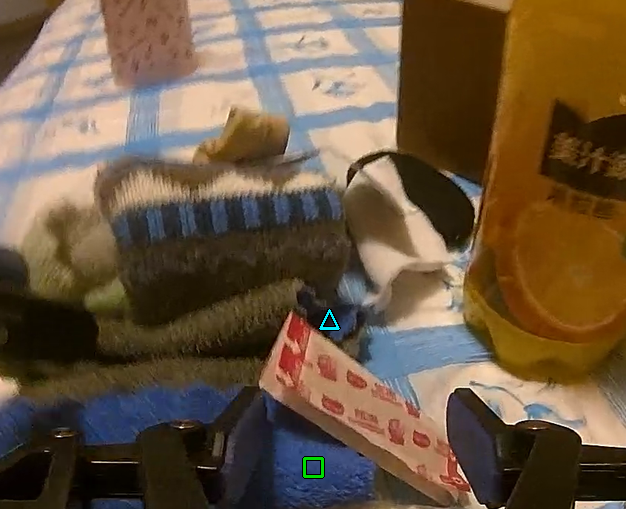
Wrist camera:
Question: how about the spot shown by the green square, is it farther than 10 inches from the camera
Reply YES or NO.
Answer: NO

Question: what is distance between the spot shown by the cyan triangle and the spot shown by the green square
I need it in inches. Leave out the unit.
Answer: 3.0

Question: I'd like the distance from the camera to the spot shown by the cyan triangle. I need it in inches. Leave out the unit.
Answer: 8.7

